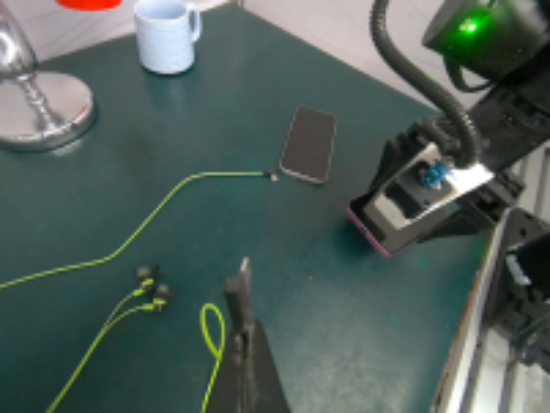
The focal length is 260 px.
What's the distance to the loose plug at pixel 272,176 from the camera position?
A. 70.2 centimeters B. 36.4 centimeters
B.
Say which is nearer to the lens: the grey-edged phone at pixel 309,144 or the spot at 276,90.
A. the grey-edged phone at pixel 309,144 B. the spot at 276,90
A.
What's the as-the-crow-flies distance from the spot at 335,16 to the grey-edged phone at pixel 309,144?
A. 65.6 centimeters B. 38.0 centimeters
B.
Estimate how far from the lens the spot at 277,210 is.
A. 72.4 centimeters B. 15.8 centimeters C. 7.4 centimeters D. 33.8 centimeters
D.
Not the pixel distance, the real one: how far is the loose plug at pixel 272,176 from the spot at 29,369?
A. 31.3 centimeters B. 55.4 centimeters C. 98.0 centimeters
A.
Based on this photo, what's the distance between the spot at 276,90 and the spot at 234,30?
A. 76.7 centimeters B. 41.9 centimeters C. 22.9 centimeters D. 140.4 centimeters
C.
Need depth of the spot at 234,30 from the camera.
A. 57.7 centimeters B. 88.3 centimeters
A.
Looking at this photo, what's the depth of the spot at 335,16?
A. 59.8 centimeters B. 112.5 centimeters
A.
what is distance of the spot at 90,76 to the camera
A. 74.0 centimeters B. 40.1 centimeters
B.
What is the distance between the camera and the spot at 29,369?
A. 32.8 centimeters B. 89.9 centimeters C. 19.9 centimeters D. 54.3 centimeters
C.
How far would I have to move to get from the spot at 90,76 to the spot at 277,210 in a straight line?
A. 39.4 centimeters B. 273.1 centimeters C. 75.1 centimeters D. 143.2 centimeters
A.
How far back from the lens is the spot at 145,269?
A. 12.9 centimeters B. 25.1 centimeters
B.
